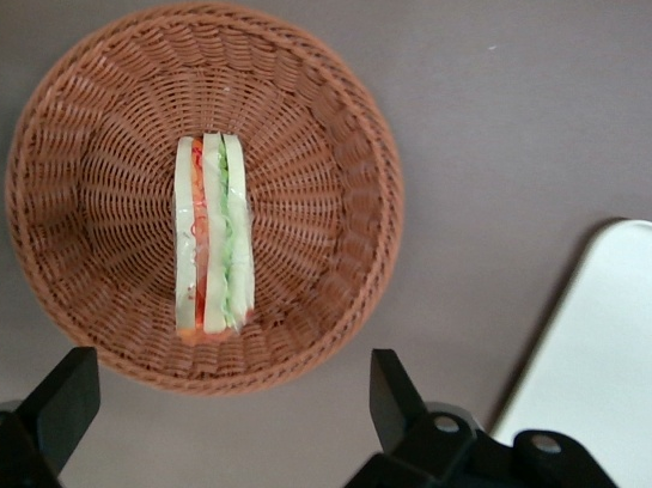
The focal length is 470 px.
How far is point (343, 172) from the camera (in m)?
0.370
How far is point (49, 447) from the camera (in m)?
0.116
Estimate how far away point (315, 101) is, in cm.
35.0
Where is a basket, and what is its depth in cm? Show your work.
Position in the image: (90, 93)
Opposite edges: (112, 22), (298, 374)
Apparent size = √((298 - 112)² + (374 - 22)²) = 398 px
Physical size ≈ 28.9 cm
Depth = focal length · physical size / apparent size = 470 · 28.9 / 398 = 34.1 cm
